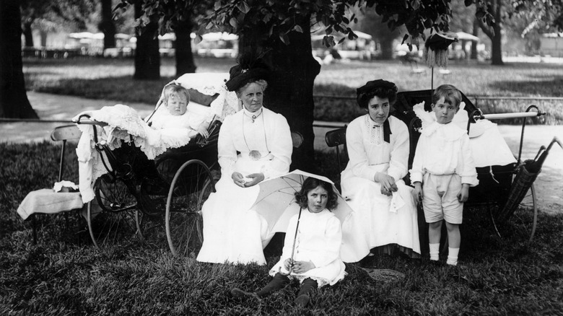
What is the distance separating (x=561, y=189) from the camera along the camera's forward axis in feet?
22.9

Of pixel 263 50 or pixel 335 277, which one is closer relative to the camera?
pixel 335 277

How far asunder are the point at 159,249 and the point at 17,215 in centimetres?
194

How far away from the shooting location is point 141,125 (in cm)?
471

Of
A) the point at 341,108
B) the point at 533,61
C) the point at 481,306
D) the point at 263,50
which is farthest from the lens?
the point at 533,61

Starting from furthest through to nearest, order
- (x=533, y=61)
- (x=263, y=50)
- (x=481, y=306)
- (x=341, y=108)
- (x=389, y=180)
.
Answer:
(x=533, y=61), (x=341, y=108), (x=263, y=50), (x=389, y=180), (x=481, y=306)

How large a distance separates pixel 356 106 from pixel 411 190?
838 cm

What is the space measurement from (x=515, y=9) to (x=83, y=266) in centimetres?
1027

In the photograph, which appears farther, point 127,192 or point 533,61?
point 533,61

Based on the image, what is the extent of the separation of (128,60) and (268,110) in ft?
105

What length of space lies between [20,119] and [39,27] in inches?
1915

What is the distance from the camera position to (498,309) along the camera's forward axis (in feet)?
12.9

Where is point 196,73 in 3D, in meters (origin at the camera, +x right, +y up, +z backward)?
(-0.87, 0.86, -6.06)

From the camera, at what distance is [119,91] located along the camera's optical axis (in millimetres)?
16906

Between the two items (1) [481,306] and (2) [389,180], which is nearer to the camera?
(1) [481,306]

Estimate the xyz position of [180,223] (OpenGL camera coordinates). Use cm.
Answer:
(-102, -66, -597)

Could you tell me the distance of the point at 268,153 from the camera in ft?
16.7

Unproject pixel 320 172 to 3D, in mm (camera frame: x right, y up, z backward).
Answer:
(487, -183, -7324)

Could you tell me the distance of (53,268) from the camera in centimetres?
479

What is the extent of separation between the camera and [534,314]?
385cm

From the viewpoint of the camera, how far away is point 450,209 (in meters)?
4.68

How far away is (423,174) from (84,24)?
4117cm

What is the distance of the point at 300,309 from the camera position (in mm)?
3867
